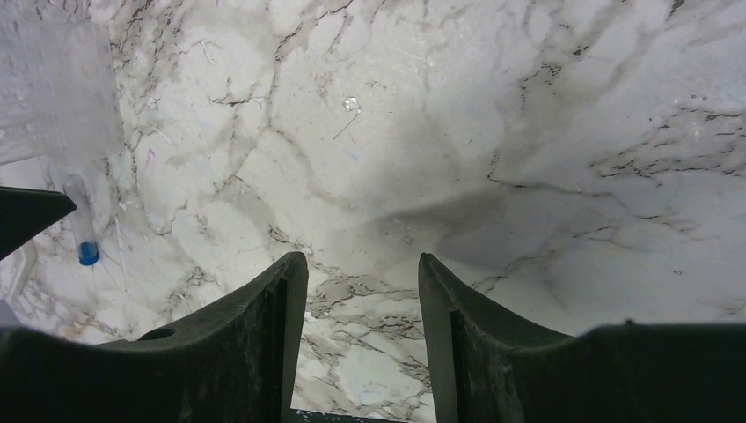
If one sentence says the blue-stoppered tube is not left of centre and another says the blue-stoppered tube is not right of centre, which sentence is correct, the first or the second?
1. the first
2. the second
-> 2
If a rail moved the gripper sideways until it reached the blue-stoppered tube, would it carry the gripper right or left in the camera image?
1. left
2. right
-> 1
